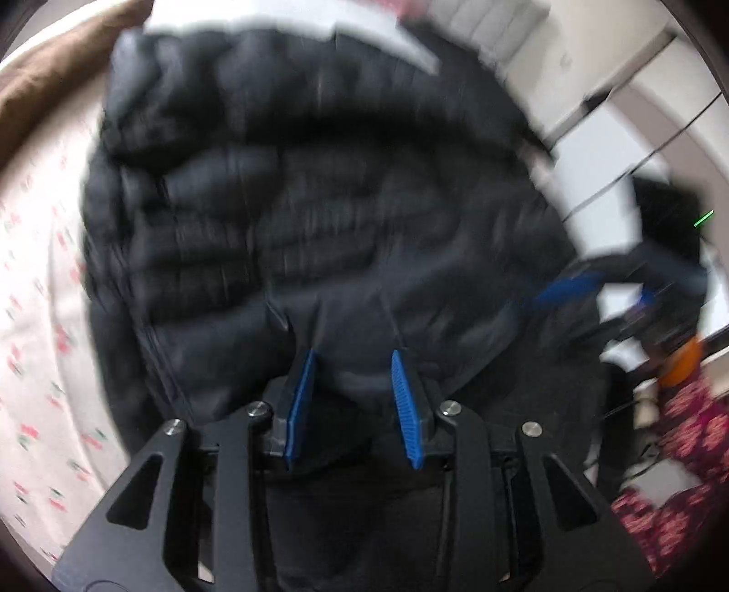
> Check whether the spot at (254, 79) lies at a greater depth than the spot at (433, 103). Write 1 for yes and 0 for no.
0
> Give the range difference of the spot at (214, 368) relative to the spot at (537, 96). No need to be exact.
roughly -113 centimeters
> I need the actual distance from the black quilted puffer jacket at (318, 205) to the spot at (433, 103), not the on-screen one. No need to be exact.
roughly 19 centimeters
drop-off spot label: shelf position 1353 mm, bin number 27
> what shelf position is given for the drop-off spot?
1353 mm
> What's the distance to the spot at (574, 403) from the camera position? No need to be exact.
roughly 19 centimeters
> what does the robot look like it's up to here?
it seems to be handling or folding a piece of clothing laid out flat.
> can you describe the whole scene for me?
a dark padded garment is spread out on a pale fabric with a small red and green print, with a black gripper with blue-lined fingers reaching over it. another blurry gripper is off to the right, near some dark red patterned fabric. a brown edge shows at the upper left and the background is pale and out of focus.
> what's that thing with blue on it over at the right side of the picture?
it looks like another black gripper with blue pads, though it's blurry.
